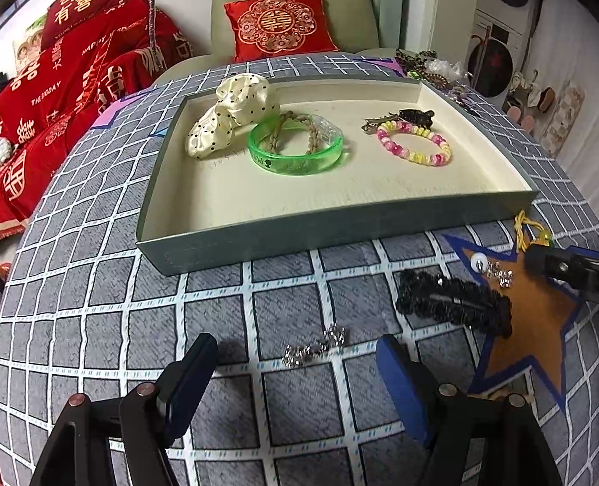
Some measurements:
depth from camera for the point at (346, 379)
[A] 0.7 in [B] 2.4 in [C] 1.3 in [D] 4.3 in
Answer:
[D]
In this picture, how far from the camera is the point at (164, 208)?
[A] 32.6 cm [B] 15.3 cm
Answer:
[B]
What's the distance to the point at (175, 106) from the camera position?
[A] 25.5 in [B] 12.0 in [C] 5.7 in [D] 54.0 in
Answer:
[B]
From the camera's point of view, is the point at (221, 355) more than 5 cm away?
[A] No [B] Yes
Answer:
[B]
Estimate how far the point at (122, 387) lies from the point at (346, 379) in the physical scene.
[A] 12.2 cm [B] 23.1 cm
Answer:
[A]
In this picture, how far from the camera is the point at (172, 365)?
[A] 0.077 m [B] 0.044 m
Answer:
[A]
